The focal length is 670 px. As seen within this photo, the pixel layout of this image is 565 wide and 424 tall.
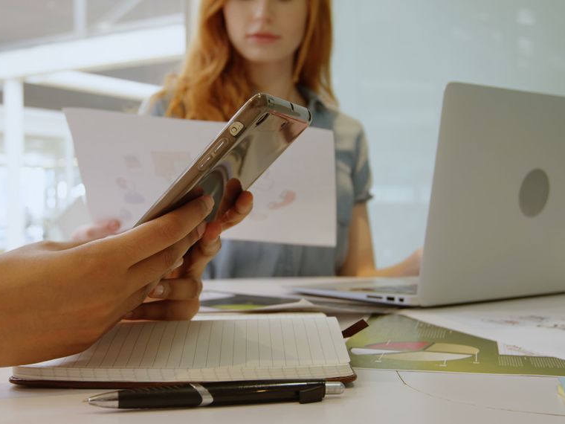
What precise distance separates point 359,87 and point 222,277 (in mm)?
1577

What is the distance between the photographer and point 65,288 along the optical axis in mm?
434

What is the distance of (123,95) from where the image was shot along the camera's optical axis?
3181mm

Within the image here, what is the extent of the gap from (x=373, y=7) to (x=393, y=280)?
6.65 feet

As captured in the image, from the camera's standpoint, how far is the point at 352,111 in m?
2.97

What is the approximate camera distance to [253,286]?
121 centimetres

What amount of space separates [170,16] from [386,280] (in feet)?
7.33

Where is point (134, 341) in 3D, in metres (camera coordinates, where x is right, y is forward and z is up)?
(-0.12, 0.56, -0.11)

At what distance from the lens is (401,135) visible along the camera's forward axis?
282cm

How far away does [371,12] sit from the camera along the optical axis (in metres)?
2.91

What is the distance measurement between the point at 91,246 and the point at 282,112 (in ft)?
0.54

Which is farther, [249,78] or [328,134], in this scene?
[249,78]

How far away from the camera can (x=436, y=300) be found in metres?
0.88

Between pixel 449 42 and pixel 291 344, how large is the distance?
7.68 ft

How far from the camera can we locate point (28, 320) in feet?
1.44

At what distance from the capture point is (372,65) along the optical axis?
2.89 metres

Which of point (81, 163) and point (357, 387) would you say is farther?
point (81, 163)

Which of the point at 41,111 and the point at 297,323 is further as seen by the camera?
the point at 41,111

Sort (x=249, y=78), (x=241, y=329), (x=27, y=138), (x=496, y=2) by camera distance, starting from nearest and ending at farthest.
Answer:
(x=241, y=329) → (x=249, y=78) → (x=496, y=2) → (x=27, y=138)

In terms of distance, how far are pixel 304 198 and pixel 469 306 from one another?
1.03 ft

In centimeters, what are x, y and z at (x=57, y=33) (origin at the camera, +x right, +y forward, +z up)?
(-96, 282, 77)

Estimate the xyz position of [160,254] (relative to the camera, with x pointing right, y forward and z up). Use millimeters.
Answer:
(-90, 490, -31)

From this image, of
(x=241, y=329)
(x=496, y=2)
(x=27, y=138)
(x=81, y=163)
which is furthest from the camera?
(x=27, y=138)
